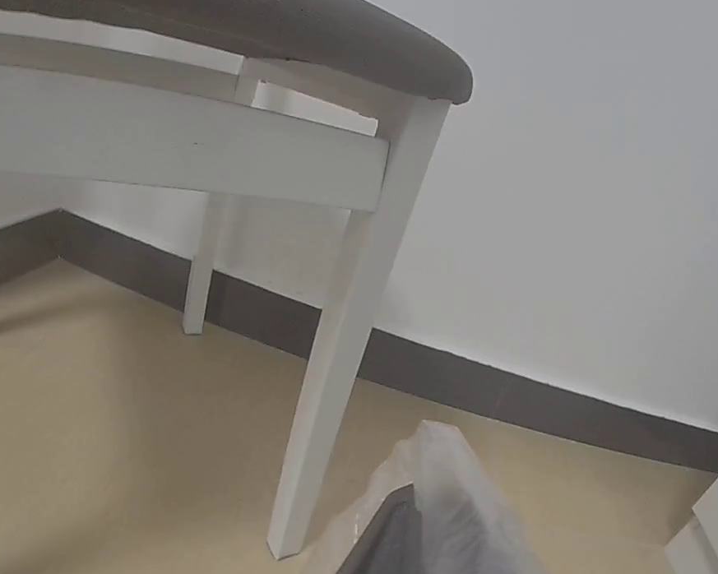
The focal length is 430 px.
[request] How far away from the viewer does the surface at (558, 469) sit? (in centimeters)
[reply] 57.9 centimeters.
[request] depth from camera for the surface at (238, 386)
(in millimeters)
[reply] Depth: 584 millimeters.
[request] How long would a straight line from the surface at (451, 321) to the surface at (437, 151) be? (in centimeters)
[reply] They're about 24.5 centimeters apart.
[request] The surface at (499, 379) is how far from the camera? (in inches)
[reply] It's 24.9 inches away.
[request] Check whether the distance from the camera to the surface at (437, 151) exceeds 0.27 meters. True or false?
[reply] True.
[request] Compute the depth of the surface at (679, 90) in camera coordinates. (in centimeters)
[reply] Depth: 42.3 centimeters.
